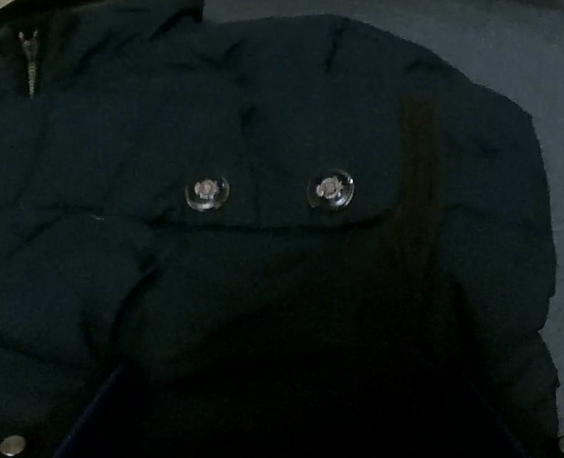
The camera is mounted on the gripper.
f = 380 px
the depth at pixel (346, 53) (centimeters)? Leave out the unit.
18.6

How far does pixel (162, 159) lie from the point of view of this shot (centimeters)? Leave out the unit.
14.7

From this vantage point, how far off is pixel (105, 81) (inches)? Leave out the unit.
7.5

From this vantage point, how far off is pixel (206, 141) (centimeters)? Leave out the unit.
15.2

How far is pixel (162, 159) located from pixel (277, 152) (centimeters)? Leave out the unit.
4.6

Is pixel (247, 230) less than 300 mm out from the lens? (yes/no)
yes

